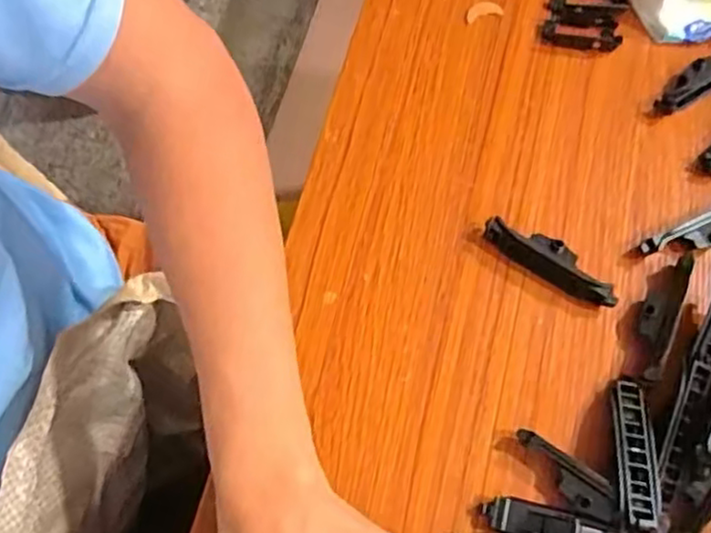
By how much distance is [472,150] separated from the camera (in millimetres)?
429

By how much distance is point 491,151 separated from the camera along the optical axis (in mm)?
428

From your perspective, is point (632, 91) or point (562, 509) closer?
point (562, 509)

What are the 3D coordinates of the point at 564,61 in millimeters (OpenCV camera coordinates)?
(137, -135, 448)

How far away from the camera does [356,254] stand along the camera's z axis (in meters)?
0.40

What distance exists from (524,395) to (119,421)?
10.80 inches

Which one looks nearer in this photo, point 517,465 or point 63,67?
point 63,67

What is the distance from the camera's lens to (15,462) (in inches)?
14.92

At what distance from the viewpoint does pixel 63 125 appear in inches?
47.44

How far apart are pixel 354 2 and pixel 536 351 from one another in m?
1.07

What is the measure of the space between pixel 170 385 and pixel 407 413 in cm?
24.7

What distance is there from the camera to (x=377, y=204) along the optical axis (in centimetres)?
41.3

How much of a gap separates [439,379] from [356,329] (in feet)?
0.17

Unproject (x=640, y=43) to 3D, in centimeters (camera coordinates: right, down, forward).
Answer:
(18.8, -14.7, 44.9)

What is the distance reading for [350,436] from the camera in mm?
363

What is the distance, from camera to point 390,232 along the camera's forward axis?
0.41m

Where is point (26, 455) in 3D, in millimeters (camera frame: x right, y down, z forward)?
(-185, 107, 387)

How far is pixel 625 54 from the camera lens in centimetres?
44.7

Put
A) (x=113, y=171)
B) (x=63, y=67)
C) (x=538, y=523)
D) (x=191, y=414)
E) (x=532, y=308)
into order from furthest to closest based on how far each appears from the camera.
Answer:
(x=113, y=171) > (x=191, y=414) > (x=532, y=308) > (x=538, y=523) > (x=63, y=67)

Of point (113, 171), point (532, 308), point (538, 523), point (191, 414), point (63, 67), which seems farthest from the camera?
point (113, 171)

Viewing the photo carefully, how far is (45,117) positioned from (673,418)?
1.18 metres

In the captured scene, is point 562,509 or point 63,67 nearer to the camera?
point 63,67

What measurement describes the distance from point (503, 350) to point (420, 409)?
0.06m
